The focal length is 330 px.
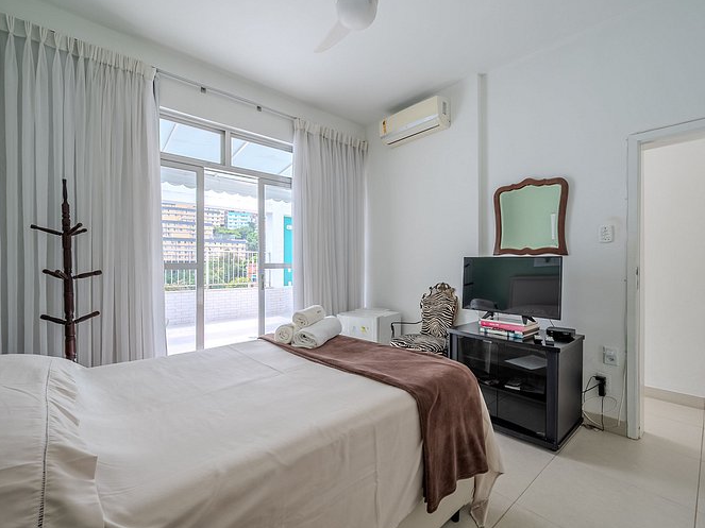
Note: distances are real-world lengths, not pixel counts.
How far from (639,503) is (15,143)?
4.26 metres

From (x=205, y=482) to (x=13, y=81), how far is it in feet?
9.58

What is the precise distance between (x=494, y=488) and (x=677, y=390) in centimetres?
223

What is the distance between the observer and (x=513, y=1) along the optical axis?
2.25 meters

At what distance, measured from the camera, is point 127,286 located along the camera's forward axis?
2.64 m

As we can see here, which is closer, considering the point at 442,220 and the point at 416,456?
the point at 416,456

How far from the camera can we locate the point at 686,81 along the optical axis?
211cm

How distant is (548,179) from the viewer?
8.95ft

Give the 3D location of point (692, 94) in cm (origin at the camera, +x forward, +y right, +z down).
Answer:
(209, 221, -110)

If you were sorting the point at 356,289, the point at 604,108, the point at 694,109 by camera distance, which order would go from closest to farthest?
the point at 694,109 → the point at 604,108 → the point at 356,289

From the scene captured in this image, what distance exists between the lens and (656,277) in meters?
2.94

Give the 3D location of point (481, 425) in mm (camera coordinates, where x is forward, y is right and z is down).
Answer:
(1520, 602, 752)

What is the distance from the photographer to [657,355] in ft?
9.55

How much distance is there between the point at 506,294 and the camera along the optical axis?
2.65m

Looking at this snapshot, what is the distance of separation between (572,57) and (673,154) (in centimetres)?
130

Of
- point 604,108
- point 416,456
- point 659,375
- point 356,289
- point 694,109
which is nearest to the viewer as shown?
point 416,456

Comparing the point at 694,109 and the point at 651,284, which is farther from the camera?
the point at 651,284

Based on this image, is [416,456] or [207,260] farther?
[207,260]

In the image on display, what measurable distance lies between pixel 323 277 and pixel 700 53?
350cm

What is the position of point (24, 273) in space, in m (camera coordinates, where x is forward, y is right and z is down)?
(2.29, -2.16, 0.06)

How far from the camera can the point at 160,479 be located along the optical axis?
827mm

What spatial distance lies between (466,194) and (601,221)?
45.7 inches

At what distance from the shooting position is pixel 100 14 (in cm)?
248
